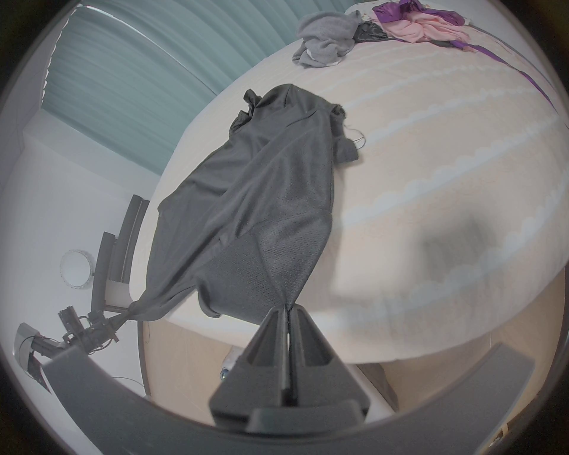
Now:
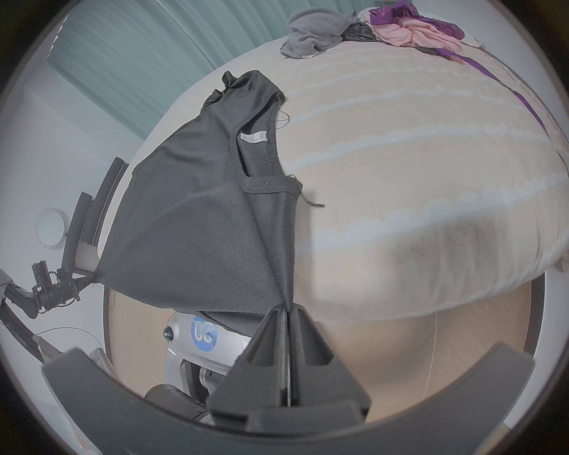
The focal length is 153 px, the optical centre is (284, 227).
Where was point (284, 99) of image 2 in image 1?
[344, 112]
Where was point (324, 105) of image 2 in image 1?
[398, 119]
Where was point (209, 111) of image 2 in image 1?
[242, 135]
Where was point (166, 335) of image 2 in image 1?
[223, 378]
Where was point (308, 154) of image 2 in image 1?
[417, 182]
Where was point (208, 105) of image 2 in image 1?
[236, 129]
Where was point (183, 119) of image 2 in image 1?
[206, 148]
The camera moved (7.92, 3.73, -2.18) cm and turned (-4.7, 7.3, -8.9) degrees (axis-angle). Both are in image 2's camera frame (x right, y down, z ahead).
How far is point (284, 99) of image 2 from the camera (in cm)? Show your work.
In image 1: (344, 112)
Lens distortion: too large to triangulate
Depth by eye ≈ 18.1 cm
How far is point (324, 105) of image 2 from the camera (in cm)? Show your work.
In image 1: (398, 119)
Lens distortion: too large to triangulate
Depth by eye ≈ 15.0 cm
